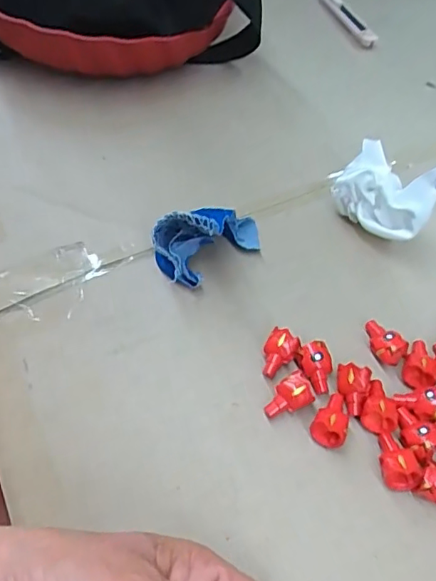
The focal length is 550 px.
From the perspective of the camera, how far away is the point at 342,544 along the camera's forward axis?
238mm

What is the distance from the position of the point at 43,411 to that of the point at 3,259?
10.9 cm

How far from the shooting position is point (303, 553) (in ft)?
0.774

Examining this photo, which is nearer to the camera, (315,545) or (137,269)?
(315,545)

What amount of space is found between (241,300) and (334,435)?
95 millimetres

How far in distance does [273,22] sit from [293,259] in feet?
0.825

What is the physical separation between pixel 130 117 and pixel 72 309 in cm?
18.1

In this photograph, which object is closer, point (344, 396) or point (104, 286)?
point (344, 396)

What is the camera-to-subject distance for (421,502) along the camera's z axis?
0.814 ft

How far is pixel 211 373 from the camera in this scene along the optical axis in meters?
0.286

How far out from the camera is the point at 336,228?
352 millimetres

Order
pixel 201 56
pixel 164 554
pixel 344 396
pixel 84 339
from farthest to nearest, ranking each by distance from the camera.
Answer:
pixel 201 56 → pixel 84 339 → pixel 344 396 → pixel 164 554

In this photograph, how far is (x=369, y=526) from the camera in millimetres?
243

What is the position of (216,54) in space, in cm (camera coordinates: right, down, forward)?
(-0.2, -21.1, 48.9)

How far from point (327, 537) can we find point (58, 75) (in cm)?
39.7

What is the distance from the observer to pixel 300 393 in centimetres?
26.5

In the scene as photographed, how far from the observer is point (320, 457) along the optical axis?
10.32 inches

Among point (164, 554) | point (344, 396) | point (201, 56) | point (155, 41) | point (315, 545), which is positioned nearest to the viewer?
point (164, 554)

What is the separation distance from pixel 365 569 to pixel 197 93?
0.368 meters

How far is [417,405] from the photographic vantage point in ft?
0.868

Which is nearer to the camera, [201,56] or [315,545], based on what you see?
[315,545]

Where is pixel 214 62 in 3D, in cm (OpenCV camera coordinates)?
(-0.3, -20.2, 48.4)

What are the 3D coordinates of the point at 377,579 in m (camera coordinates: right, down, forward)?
(0.067, 0.120, 0.230)
